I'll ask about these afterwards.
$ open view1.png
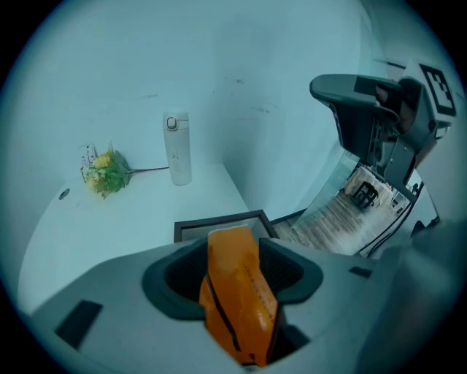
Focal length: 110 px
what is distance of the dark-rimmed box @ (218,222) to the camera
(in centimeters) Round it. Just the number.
14
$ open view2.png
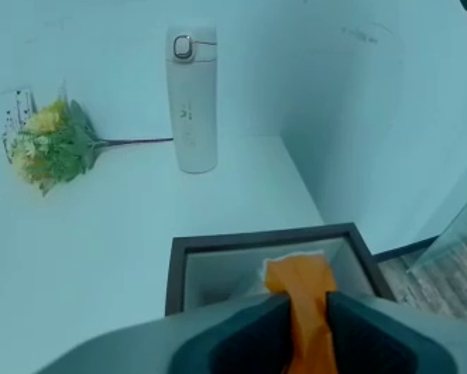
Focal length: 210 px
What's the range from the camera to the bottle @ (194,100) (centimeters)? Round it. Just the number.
26
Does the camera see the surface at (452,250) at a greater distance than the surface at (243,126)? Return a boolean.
True
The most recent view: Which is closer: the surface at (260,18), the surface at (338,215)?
surface at (260,18)
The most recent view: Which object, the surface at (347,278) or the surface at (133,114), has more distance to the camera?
surface at (133,114)
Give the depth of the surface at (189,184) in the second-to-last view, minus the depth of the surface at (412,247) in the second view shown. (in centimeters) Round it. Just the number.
-59
